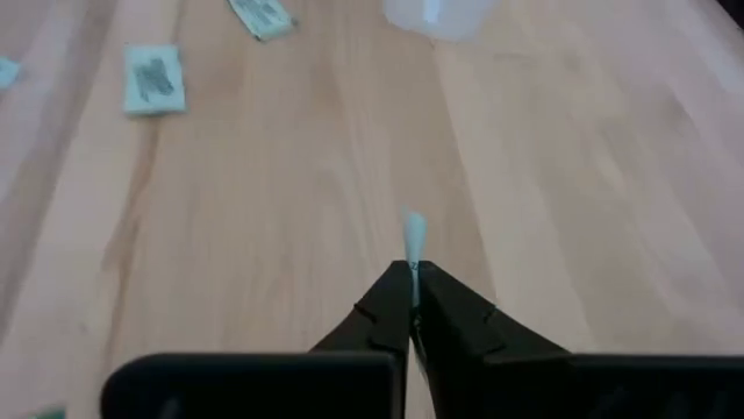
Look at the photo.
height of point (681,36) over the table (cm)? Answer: 0.0cm
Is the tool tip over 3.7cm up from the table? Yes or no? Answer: yes
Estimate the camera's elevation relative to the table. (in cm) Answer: 19.1cm
